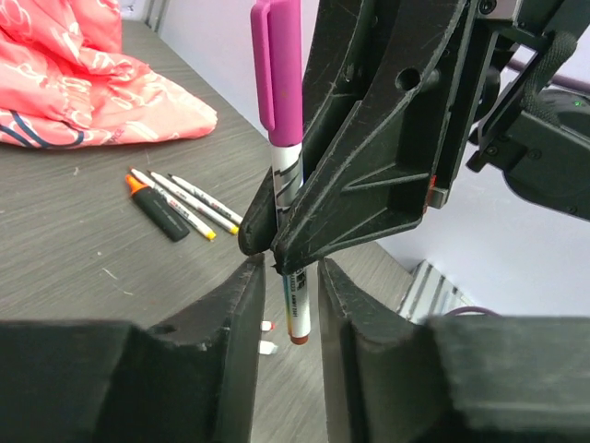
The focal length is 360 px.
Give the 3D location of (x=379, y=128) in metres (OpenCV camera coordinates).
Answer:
(0.030, -0.033, 0.127)

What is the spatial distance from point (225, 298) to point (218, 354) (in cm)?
3.9

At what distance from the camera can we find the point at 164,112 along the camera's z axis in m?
0.485

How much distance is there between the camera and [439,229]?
62.0 cm

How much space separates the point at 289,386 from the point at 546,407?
0.368 m

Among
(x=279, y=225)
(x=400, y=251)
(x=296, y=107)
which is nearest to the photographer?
(x=296, y=107)

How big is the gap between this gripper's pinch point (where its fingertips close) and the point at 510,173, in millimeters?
148

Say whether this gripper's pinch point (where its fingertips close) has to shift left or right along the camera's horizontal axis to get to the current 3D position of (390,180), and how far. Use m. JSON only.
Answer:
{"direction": "right", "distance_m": 0.041}

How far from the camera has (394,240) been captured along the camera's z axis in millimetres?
668

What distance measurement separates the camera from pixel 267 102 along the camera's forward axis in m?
0.104

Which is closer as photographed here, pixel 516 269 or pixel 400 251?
pixel 516 269

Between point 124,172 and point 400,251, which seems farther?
point 400,251

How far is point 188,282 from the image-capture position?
1.257 feet

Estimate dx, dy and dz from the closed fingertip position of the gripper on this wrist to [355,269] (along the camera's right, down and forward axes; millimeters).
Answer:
(92, 52, 391)

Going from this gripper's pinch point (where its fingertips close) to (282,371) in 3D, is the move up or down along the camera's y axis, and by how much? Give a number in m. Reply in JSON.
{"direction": "down", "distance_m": 0.136}

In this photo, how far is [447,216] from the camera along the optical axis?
604 millimetres

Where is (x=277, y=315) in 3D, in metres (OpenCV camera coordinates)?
(-0.021, 0.106, 0.414)

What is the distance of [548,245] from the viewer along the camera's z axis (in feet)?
1.777

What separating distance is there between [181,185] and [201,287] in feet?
0.479

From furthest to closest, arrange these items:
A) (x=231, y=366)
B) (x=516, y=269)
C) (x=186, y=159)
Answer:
(x=516, y=269) > (x=186, y=159) > (x=231, y=366)

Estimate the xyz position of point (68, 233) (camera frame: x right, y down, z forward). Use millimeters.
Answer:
(-222, 11, 350)

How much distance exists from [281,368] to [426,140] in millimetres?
299

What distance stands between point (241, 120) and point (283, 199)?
56.0 cm

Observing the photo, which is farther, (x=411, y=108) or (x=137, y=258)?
(x=137, y=258)

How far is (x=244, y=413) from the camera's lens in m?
0.091

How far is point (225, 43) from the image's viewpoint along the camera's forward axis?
0.675 metres

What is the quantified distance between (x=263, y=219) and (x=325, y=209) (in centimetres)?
2.3
